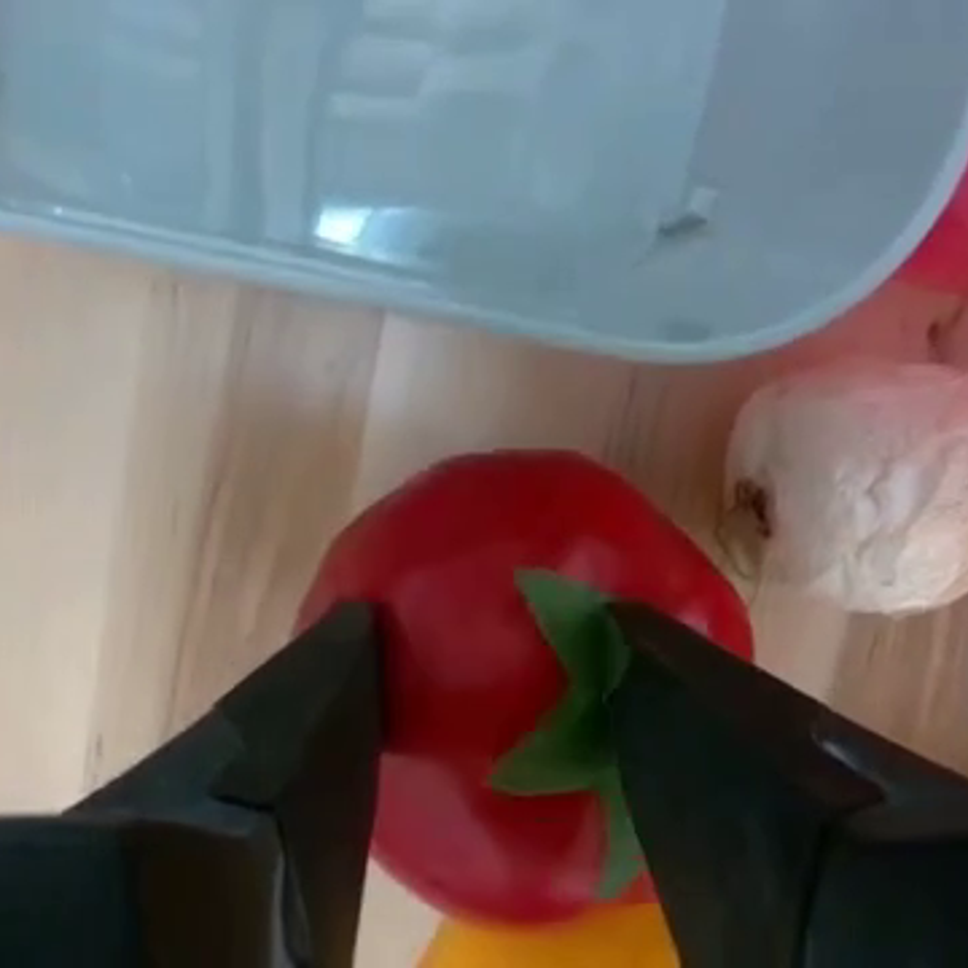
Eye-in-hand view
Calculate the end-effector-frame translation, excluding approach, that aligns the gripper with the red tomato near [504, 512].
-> right: 0.0 inches, then up: 0.7 inches
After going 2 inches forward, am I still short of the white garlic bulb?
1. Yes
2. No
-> 2.
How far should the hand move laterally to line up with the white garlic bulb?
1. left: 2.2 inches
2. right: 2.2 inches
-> 2.
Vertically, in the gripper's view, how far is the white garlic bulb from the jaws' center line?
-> up: 0.7 inches
